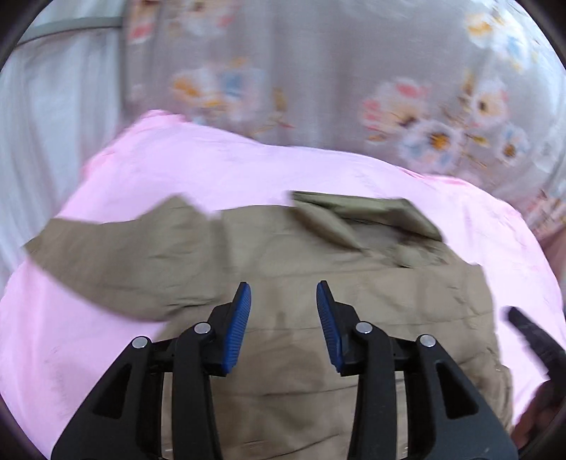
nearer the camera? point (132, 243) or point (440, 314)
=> point (440, 314)
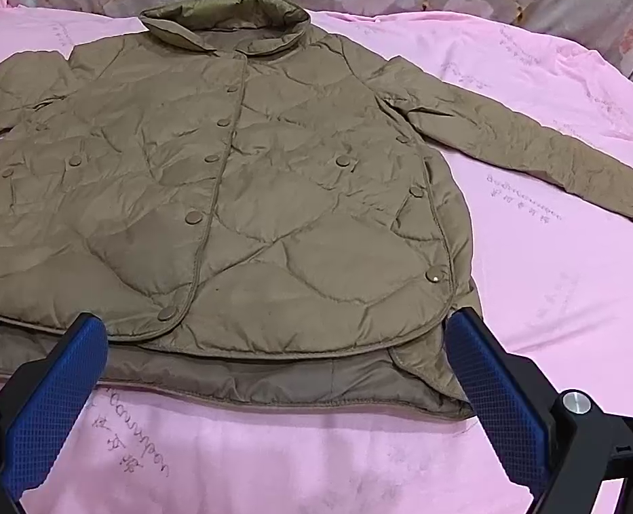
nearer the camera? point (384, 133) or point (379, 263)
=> point (379, 263)
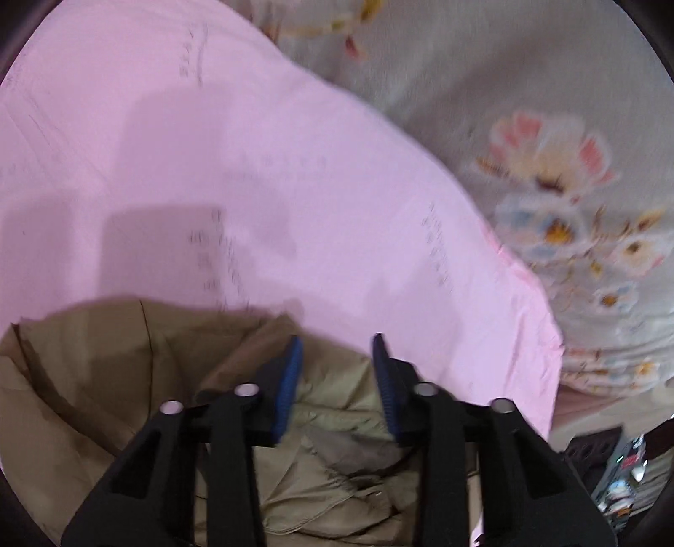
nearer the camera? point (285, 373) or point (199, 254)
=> point (285, 373)
